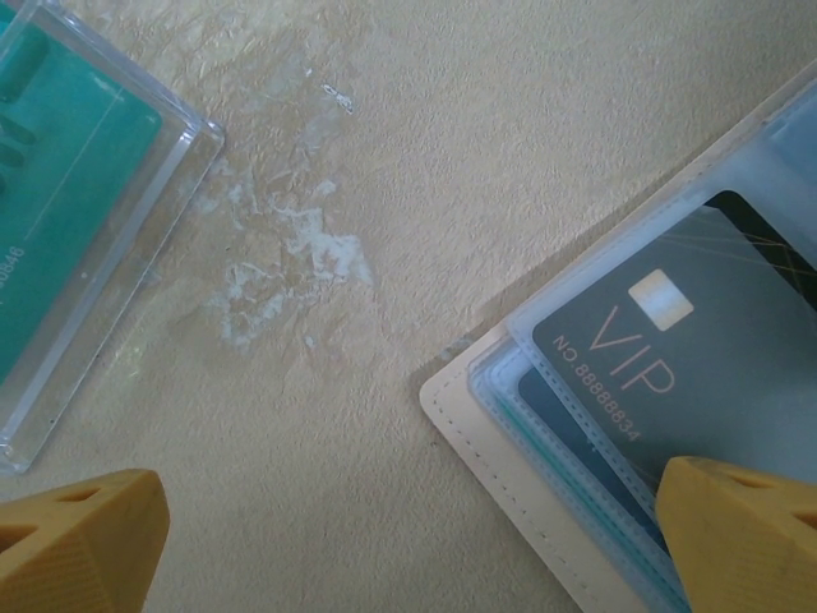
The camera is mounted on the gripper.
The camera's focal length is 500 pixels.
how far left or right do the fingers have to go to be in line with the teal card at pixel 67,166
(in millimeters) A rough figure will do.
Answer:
That's 83 millimetres left.
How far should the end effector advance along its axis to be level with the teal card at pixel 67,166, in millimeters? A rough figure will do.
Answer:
53 millimetres along the approach axis.
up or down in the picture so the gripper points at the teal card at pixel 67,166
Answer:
In the picture, up.
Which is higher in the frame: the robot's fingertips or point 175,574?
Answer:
In the frame, the robot's fingertips appear higher than point 175,574.
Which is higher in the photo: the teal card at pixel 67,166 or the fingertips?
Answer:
The teal card at pixel 67,166 is higher in the photo.
